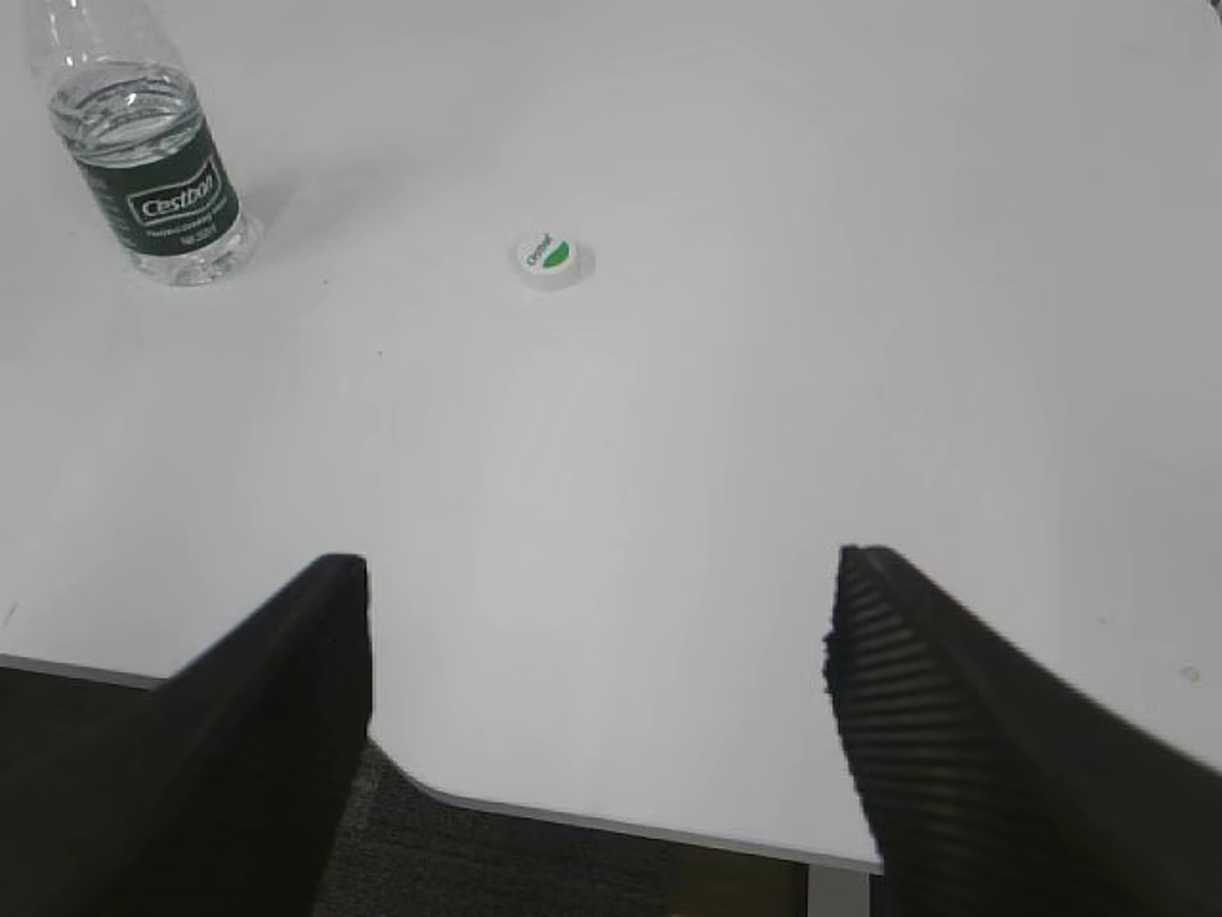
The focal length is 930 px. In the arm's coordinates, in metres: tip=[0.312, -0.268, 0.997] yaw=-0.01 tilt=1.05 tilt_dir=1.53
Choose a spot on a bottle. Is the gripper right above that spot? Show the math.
Bottle: pixel (107, 67)
Where the gripper would land: (567, 912)
Gap right in the image ≈ -0.179 m
Gap up in the image ≈ 0.273 m
Image right, in the arm's axes = (cos(yaw), sin(yaw)) = (cos(-0.01), sin(-0.01)) = (1.000, -0.010)
Image up, in the arm's axes = (-sin(yaw), cos(yaw)) = (0.010, 1.000)
Move = gap right * image right + gap up * image up = -0.179 * (1.000, -0.010) + 0.273 * (0.010, 1.000) = (-0.176, 0.275) m
Goal = tip + move = (0.312, -0.268) + (-0.176, 0.275) = (0.136, 0.007) m
Length of the move = sqrt((-0.176)^2 + 0.275^2) = 0.326 m
Lined up (within 0.02 m)? 0.326 >= 0.02, so no
